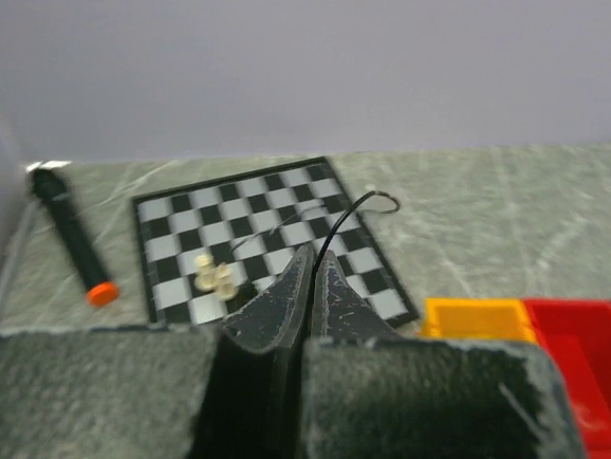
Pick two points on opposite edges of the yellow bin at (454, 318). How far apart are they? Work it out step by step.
True size ≈ 12.2 cm
Edges: (427, 316), (529, 321)
Size in the image = √((529 − 427)² + (321 − 316)²) = 102 px
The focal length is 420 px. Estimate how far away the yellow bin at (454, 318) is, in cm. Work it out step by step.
Distance from the camera = focal length × true size ÷ size in the image = 420 × 12.2 ÷ 102 = 50.2 cm
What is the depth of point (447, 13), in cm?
59.1
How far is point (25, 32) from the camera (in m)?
0.52
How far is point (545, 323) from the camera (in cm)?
52.5
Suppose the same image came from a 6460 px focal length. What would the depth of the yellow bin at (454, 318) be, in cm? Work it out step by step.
Distance from the camera = focal length × true size ÷ size in the image = 6460 × 12.2 ÷ 102 = 772.7 cm
